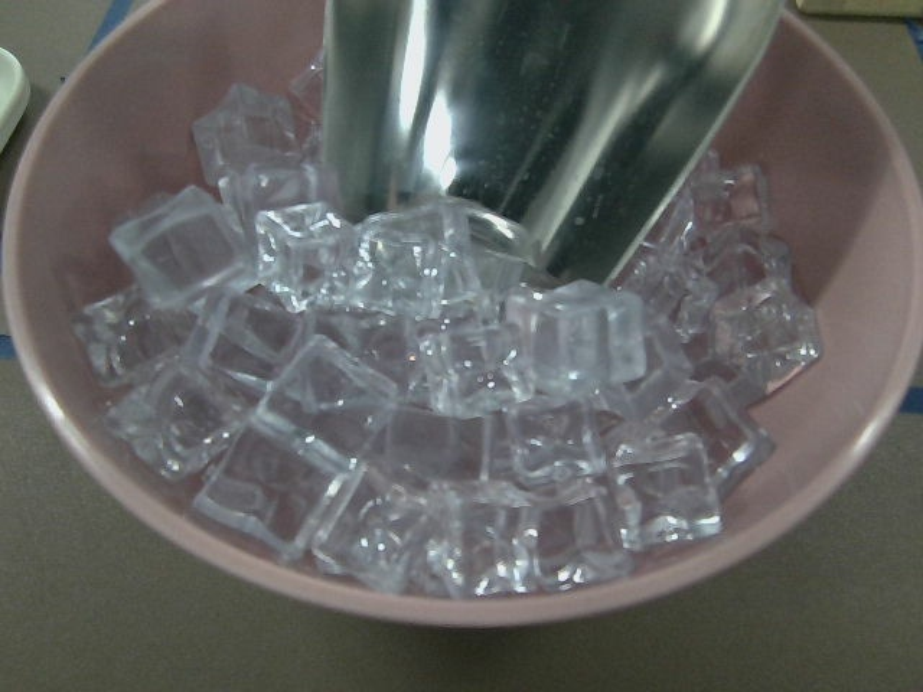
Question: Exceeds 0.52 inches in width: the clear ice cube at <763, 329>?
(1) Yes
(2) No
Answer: (1)

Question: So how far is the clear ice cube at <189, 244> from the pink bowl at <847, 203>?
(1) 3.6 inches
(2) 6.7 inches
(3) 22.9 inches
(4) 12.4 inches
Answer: (2)

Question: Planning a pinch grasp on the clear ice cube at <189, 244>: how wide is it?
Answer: 1.1 inches

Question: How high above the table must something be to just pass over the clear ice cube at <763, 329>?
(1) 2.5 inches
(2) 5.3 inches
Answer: (1)

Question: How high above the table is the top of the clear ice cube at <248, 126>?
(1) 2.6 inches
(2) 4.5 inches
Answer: (1)

